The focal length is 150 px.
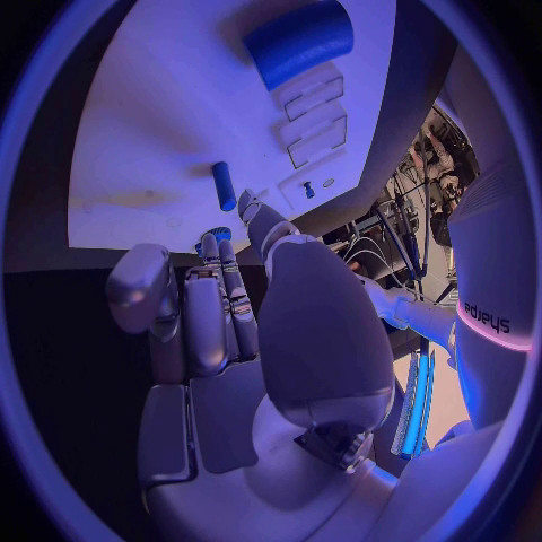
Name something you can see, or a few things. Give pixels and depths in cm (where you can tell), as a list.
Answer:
- cylinder (299, 40)
- peg (225, 184): 12.6 cm

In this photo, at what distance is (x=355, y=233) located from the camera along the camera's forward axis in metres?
1.278

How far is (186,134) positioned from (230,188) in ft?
0.180

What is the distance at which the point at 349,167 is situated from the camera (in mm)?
225

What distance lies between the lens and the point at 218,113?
0.305 ft

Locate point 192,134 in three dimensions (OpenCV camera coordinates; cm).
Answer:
(-6.2, -9.1, 10.0)

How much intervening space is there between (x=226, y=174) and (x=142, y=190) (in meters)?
0.091

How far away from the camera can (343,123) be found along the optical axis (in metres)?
0.113

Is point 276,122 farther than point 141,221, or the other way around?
point 141,221

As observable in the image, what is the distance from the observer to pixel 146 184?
0.381 ft

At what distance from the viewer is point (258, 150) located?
145mm

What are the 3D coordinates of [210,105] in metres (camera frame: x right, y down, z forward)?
(-0.042, -0.100, 0.084)

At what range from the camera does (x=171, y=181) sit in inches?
5.15

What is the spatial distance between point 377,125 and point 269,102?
0.169m

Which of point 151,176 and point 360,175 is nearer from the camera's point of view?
point 151,176

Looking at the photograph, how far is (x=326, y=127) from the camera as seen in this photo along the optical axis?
119mm

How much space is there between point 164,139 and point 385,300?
56.3 cm
